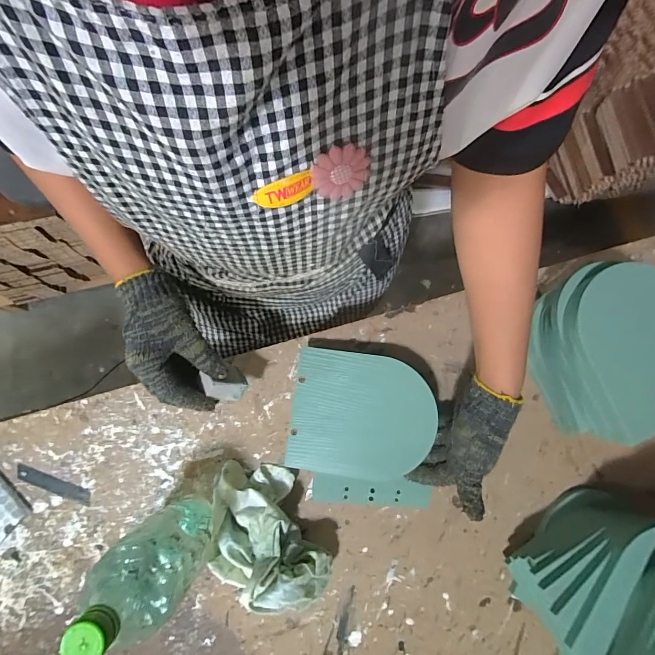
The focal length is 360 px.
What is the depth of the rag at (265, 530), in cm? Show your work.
Endpoints: (269, 463), (269, 613)
Actual size ~ 17.1 cm
Size in pixels = 613 - 463 = 150 px
Distance from the camera = focal length * actual size / size in pixels = 360 * 17.1 / 150 = 41.0 cm
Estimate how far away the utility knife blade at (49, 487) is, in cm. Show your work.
Endpoints: (16, 470), (90, 499)
Actual size ~ 9.9 cm
Size in pixels = sqrt((90 - 16)**2 + (499 - 470)**2) = 79 px
Distance from the camera = focal length * actual size / size in pixels = 360 * 9.9 / 79 = 45.1 cm
